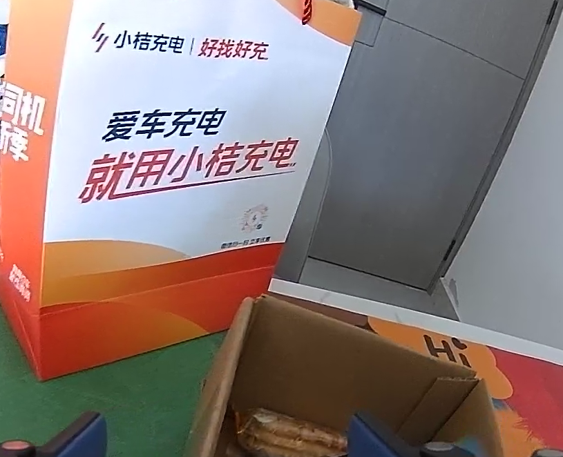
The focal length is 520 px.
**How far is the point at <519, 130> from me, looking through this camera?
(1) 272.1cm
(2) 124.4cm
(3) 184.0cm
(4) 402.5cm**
3

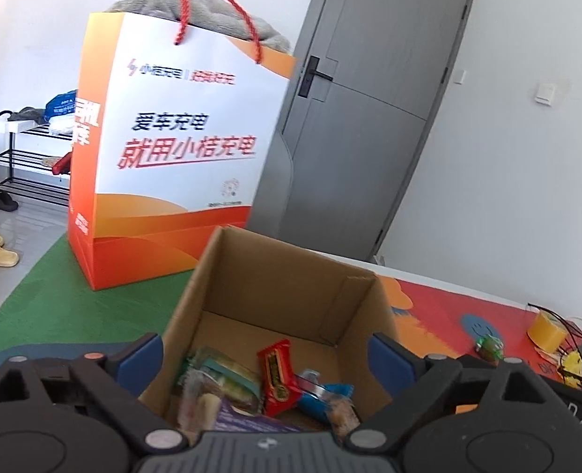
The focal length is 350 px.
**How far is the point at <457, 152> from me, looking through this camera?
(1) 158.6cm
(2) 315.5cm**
1

